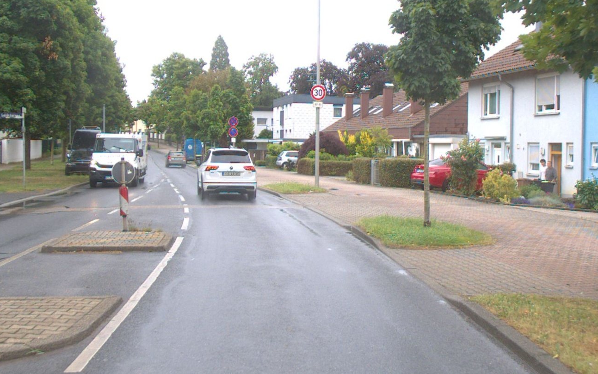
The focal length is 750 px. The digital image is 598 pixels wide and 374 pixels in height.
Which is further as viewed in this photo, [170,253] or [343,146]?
[343,146]

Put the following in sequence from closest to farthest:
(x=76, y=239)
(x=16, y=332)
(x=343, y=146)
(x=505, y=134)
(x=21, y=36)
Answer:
1. (x=16, y=332)
2. (x=76, y=239)
3. (x=21, y=36)
4. (x=505, y=134)
5. (x=343, y=146)

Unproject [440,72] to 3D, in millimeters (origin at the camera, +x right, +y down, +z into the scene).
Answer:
(2773, -2130, 14473)

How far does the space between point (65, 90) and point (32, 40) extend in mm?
3419

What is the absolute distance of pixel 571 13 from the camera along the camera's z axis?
7.26 meters

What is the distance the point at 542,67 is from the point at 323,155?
43513mm

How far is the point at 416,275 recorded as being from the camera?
9.98m

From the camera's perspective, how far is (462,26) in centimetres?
1459

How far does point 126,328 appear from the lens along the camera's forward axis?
22.3ft

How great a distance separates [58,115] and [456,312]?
90.3 feet

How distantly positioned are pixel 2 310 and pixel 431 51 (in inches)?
396

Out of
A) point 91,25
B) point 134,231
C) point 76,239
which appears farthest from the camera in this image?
point 91,25

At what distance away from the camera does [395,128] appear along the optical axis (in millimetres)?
48306

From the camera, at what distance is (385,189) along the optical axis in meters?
29.6

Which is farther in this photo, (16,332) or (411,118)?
(411,118)

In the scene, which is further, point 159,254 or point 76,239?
point 76,239

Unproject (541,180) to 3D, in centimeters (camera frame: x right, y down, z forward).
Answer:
(933, -25, 2849)

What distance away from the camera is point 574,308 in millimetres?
7440

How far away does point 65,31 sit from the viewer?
1260 inches

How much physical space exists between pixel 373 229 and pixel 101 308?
7.91m

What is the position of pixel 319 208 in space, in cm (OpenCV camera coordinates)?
(57, 57, 2104)

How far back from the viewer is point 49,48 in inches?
1231

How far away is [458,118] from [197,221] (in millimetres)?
31926
